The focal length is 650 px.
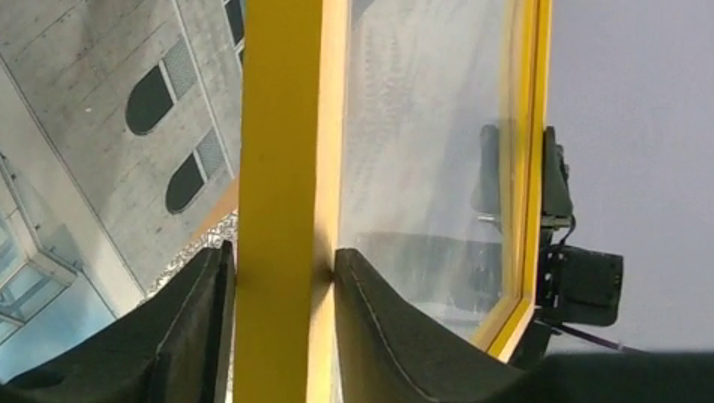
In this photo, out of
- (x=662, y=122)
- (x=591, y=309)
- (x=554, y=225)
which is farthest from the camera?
(x=662, y=122)

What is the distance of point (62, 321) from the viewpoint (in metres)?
0.173

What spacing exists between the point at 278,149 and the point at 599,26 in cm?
74.3

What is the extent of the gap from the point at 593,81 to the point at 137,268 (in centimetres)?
70.9

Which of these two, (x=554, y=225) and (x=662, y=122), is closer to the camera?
(x=554, y=225)

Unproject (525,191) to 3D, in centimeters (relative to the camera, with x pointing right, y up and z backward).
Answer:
(13.2, 0.9, -52.6)

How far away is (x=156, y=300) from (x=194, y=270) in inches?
0.68

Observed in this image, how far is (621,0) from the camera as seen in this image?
30.16 inches

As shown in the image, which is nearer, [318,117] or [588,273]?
[318,117]

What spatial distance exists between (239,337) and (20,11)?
0.083m

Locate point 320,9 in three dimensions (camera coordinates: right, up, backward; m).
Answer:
(-0.007, 0.038, -0.124)

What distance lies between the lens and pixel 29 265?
155 millimetres

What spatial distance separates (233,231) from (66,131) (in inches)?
4.39

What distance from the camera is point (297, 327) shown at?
0.416 ft

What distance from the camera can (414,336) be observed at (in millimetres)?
92

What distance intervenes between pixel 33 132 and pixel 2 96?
1.3 cm

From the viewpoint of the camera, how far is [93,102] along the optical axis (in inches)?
6.22

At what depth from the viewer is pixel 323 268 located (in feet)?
0.432

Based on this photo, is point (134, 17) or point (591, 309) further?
point (591, 309)

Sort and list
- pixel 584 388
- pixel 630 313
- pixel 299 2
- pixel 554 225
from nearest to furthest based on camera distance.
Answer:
pixel 584 388, pixel 299 2, pixel 554 225, pixel 630 313

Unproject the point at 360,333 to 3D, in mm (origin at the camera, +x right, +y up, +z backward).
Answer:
(0, -20, -98)

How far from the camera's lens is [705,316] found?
0.797 metres

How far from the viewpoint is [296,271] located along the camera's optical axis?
0.127 meters
